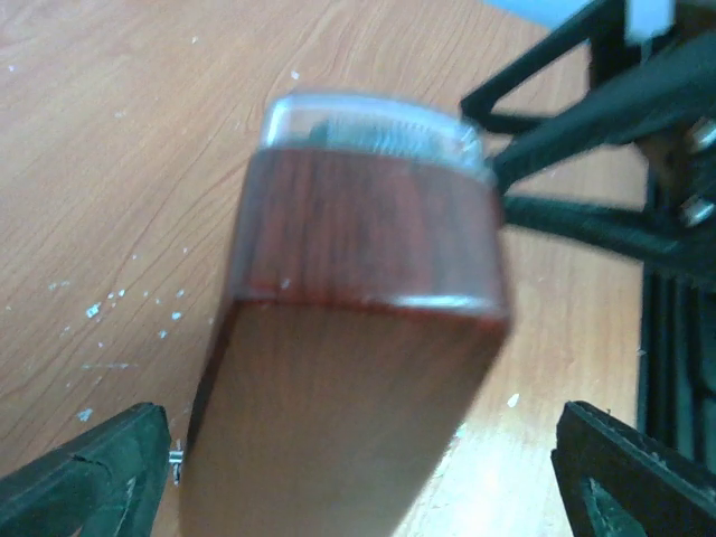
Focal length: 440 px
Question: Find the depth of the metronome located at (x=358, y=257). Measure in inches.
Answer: That's 2 inches.

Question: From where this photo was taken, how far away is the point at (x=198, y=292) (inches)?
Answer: Roughly 10 inches from the viewpoint.

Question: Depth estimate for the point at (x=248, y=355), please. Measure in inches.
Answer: The point at (x=248, y=355) sits about 2 inches away.

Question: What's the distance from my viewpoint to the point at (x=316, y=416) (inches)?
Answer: It's about 3 inches away.

